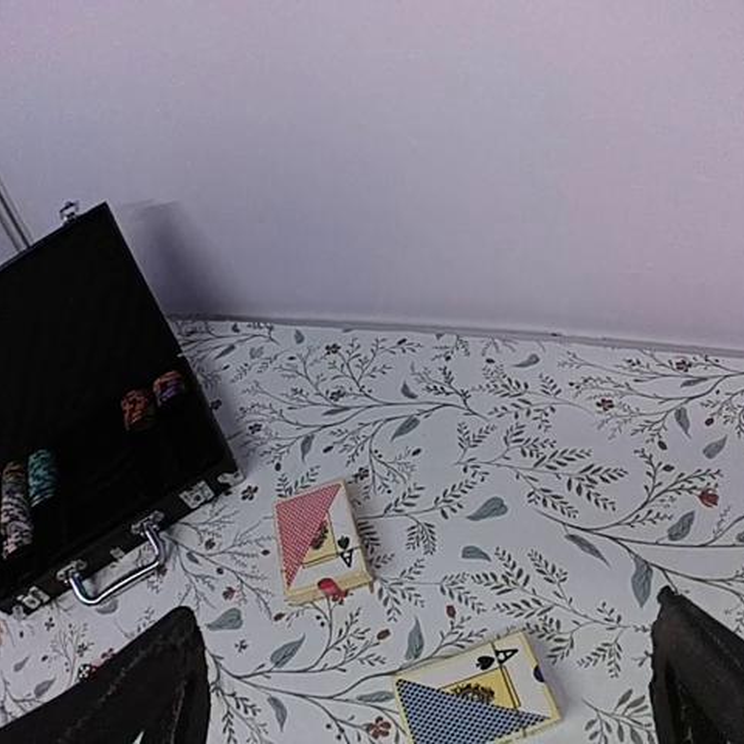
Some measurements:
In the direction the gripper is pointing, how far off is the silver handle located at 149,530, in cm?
~25.5 cm
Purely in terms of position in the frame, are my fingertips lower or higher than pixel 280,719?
higher
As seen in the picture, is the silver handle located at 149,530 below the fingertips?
no
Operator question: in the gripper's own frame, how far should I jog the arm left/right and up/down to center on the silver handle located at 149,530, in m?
left by 0.246 m; down by 0.222 m
